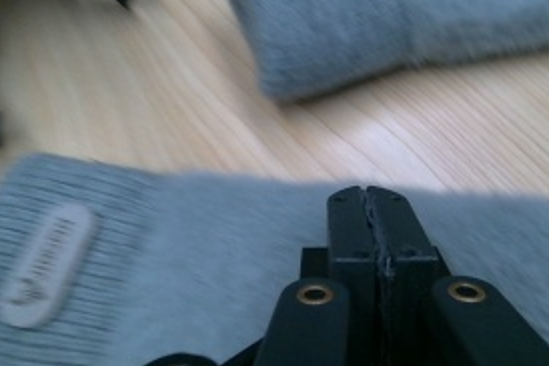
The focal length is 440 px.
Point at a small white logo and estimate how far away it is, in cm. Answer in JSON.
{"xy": [33, 295], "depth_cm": 14.3}
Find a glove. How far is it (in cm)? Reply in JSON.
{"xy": [349, 15], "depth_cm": 16.6}
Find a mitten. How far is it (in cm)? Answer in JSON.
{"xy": [183, 243], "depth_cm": 15.4}
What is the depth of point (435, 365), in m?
0.071
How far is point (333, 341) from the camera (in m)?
0.060
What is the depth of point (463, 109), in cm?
18.3
